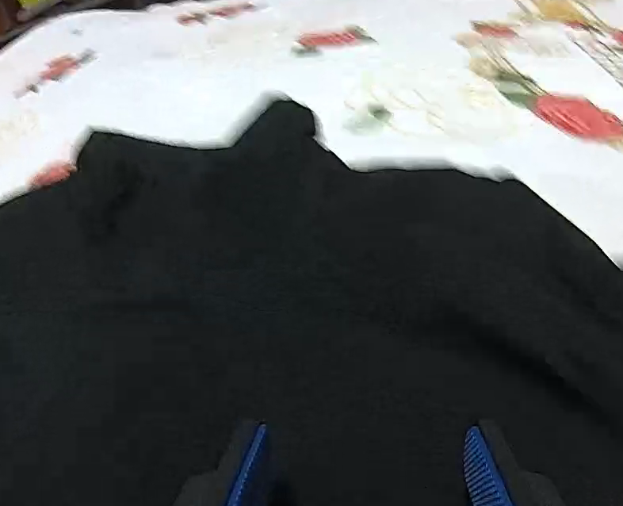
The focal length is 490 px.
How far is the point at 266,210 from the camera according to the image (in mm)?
268

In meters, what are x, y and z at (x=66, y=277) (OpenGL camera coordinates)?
(-0.140, -0.010, -0.254)

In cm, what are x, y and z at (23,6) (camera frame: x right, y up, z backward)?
(-108.1, 93.6, -140.9)

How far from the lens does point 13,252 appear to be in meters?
0.28

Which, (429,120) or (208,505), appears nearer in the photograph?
(208,505)

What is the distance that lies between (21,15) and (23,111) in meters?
1.24

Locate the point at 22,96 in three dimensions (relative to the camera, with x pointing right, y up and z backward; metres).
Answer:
(-0.491, 0.275, -0.691)

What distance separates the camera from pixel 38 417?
17.4cm

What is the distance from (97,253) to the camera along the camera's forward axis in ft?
0.88

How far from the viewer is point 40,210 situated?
0.31 meters

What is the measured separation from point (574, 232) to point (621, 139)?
0.786 feet

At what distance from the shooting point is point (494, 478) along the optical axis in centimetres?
8.6

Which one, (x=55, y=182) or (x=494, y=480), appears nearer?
(x=494, y=480)

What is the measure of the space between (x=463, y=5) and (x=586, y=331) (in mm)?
738

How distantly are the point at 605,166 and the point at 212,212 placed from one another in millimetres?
307

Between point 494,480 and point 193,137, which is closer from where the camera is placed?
point 494,480

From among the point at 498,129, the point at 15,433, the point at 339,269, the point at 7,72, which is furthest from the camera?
the point at 7,72

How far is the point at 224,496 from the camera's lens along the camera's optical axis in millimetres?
82

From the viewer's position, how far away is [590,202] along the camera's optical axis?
31.5cm

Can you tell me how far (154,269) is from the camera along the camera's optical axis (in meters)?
0.25

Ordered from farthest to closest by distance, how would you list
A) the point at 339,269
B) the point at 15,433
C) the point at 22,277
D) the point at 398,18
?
the point at 398,18 > the point at 22,277 > the point at 339,269 > the point at 15,433

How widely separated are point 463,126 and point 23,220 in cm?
36.3

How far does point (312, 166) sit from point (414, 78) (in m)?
0.27
